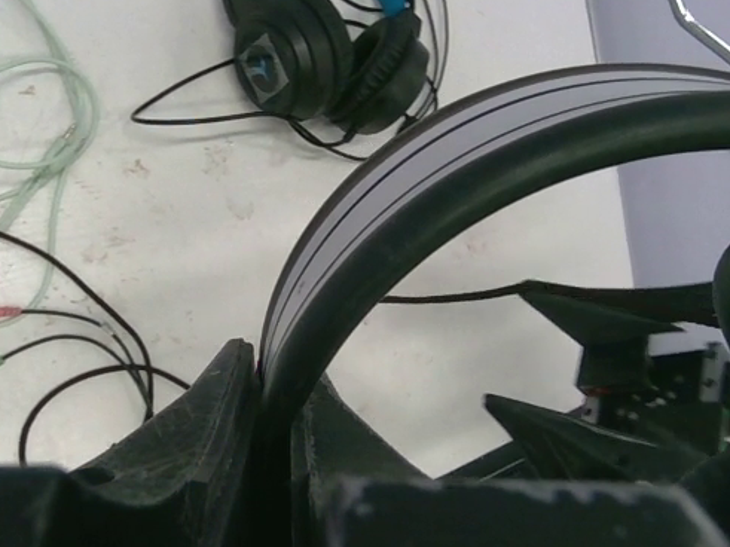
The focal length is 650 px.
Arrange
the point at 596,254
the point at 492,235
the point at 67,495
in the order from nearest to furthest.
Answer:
the point at 67,495 → the point at 492,235 → the point at 596,254

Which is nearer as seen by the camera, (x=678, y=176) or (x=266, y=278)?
(x=266, y=278)

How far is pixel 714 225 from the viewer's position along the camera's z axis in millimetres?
809

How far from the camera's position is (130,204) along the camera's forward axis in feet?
1.60

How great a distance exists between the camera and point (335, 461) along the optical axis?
0.08 metres

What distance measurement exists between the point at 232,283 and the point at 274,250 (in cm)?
4.9

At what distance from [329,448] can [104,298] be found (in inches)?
17.24

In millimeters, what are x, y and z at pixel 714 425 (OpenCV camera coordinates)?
(199, 87, 387)

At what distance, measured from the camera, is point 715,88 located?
100 millimetres

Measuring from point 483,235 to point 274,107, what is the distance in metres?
0.29

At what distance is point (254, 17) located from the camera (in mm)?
483

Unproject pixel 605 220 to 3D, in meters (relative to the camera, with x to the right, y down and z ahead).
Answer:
(0.291, -0.064, 0.819)

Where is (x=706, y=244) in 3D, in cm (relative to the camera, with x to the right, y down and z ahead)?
(41.0, -3.5, 81.9)

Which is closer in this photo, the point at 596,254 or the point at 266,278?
the point at 266,278

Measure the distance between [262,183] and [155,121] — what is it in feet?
0.34

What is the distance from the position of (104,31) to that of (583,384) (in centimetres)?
44.1

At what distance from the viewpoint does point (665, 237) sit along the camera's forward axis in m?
0.86

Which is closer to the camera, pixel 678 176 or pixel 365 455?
pixel 365 455

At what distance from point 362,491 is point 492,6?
29.93 inches

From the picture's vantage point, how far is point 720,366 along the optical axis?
1.345 feet

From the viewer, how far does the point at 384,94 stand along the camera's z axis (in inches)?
20.51

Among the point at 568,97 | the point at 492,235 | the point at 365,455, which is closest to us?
the point at 365,455

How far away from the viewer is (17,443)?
438 mm
